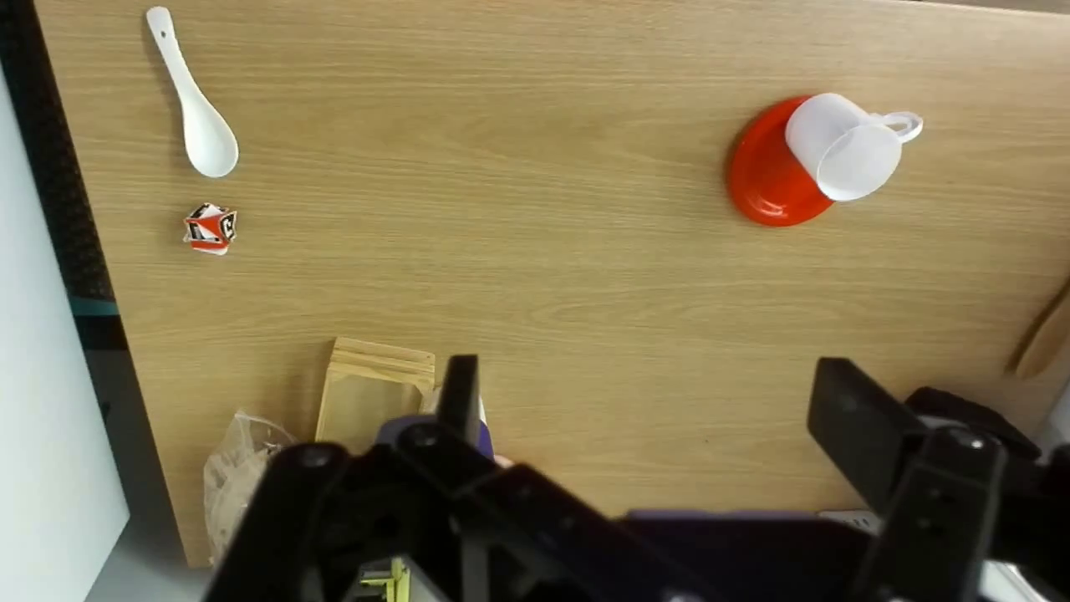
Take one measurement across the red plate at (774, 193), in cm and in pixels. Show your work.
Real span ≈ 12.5 cm
Opposite edges: (762, 113), (786, 225)
Span in the image = sqrt((786 - 762)^2 + (225 - 113)^2) = 115 px
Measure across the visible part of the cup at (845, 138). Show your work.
Real span ≈ 10.6 cm
Opposite edges: (799, 107), (894, 171)
Span in the image = sqrt((894 - 799)^2 + (171 - 107)^2) = 115 px
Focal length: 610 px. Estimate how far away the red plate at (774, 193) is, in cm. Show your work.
Depth = focal length * real span / span in the image = 610 * 12.5 / 115 = 66.3 cm
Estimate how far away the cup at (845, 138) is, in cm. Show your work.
Depth = focal length * real span / span in the image = 610 * 10.6 / 115 = 56.2 cm
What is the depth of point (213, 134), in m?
0.56
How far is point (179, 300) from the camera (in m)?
0.64
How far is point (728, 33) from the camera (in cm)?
57.5
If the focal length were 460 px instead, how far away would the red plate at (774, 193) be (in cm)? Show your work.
Depth = focal length * real span / span in the image = 460 * 12.5 / 115 = 50.0 cm
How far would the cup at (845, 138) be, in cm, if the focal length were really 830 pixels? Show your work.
Depth = focal length * real span / span in the image = 830 * 10.6 / 115 = 76.5 cm
